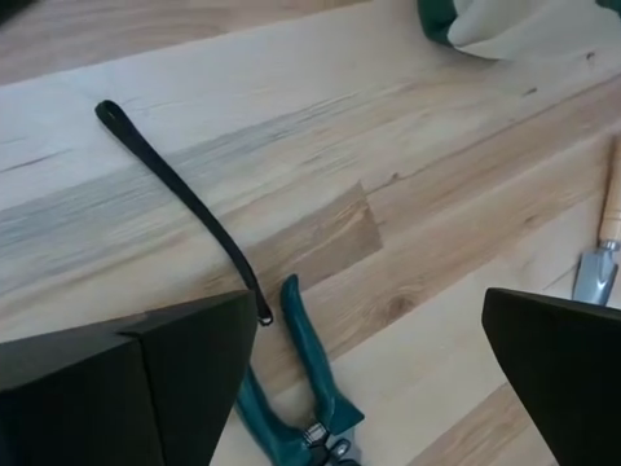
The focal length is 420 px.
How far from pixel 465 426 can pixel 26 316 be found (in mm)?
255

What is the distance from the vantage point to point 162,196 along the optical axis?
192 millimetres

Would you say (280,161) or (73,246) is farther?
(280,161)

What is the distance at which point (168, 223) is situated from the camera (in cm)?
19.4

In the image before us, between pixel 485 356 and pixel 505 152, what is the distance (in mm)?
139

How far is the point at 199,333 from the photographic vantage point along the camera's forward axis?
0.082 metres

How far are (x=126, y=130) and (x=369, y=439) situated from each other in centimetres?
20.6

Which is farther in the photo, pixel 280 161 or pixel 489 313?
pixel 280 161

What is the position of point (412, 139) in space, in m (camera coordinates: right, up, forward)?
(0.061, 0.056, 0.246)

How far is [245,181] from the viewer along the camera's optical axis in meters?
0.207

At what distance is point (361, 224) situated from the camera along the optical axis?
0.234 m

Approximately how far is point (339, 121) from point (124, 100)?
0.104m

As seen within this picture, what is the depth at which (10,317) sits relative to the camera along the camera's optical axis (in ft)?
0.561

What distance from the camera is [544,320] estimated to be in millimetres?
84

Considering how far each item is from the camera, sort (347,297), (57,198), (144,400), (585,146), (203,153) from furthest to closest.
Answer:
(585,146) > (347,297) > (203,153) > (57,198) > (144,400)

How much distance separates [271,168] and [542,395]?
0.160 metres

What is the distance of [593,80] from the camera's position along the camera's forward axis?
31.4cm

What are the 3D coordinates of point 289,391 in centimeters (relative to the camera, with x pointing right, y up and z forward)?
(-1.1, -8.3, 21.8)

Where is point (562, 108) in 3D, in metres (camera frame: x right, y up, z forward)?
(0.187, 0.093, 0.299)

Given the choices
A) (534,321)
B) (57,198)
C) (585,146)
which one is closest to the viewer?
(534,321)

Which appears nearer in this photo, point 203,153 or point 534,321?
point 534,321

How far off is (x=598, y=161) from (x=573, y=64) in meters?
0.078

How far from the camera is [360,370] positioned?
236 millimetres
